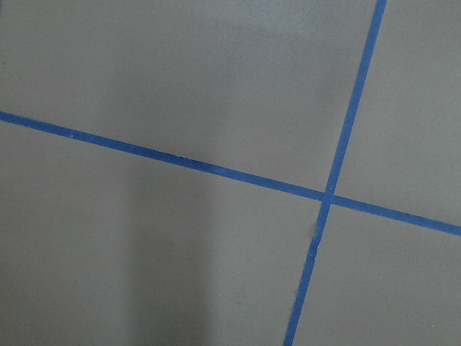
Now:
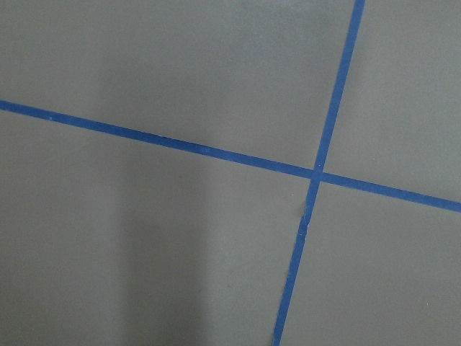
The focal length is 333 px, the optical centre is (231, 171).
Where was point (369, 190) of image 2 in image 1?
[378, 214]
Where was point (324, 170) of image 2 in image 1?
[335, 193]
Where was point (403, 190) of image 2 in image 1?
[411, 215]
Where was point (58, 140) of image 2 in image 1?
[78, 157]
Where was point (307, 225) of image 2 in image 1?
[317, 246]
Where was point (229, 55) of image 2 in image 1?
[246, 80]
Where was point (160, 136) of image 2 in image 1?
[177, 156]
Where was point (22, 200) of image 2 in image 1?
[41, 214]
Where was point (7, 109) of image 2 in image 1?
[29, 126]
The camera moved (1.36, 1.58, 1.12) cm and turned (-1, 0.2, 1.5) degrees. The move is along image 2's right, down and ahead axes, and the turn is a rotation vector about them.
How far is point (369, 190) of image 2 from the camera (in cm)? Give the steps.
Same point in image 1: (378, 214)
Lens distortion: small
Without the rotation = (378, 214) rotated by (1, -0.2, -1.5) degrees = (377, 204)
Shift in y = 204 - 190 = 14 px
Pixels from centre = 204 - 171 = 33 px
Depth = (focal length * move down - pixels from centre * move ahead) / shift = (333 * 1.58 - 33 * 1.12) / 14 = (526.14 - 36.96) / 14 = 489.18 / 14 = 34.9 cm
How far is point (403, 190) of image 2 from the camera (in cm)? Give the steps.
Same point in image 1: (411, 215)
Lens distortion: small
Without the rotation = (411, 215) rotated by (1, -0.2, -1.5) degrees = (410, 204)
Shift in y = 204 - 190 = 14 px
Pixels from centre = 204 - 171 = 33 px
Depth = (focal length * move down - pixels from centre * move ahead) / shift = (333 * 1.58 - 33 * 1.12) / 14 = (526.14 - 36.96) / 14 = 489.18 / 14 = 34.9 cm
